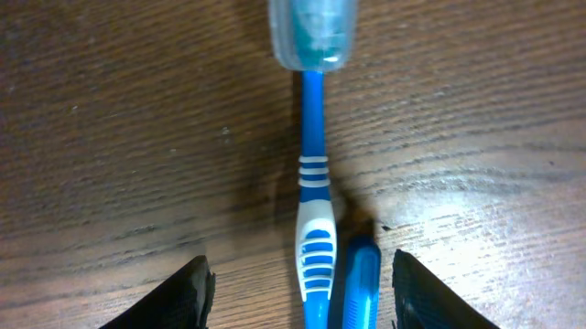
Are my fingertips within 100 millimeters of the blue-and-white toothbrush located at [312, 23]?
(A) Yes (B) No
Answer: (A) Yes
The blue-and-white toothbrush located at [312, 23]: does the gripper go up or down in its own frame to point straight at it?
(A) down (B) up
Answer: (B) up
